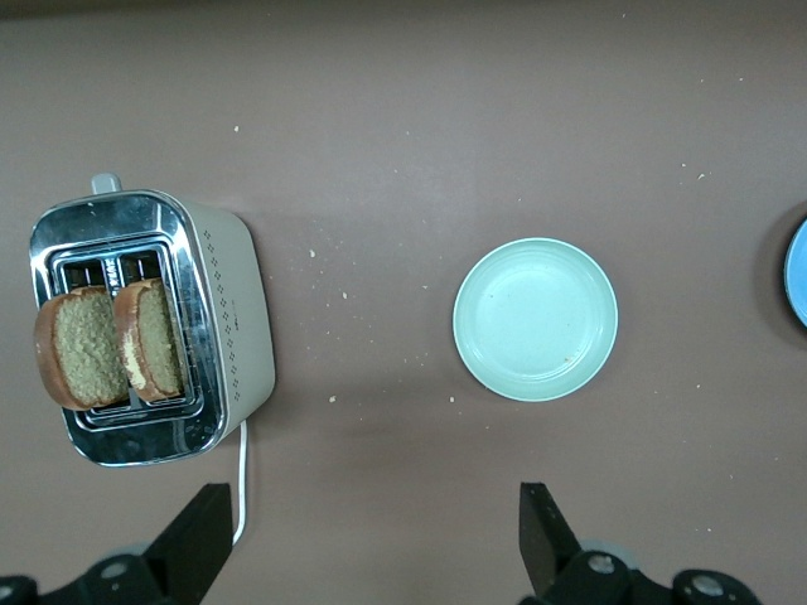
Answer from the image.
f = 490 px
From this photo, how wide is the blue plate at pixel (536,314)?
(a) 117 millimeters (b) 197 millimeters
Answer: b
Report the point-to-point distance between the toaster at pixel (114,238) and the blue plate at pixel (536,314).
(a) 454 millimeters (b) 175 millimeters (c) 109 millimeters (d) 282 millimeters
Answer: a
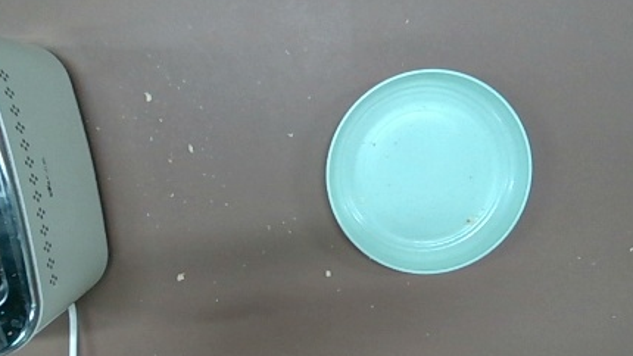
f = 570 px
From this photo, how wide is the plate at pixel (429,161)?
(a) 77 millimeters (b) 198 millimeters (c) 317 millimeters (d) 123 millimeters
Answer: b
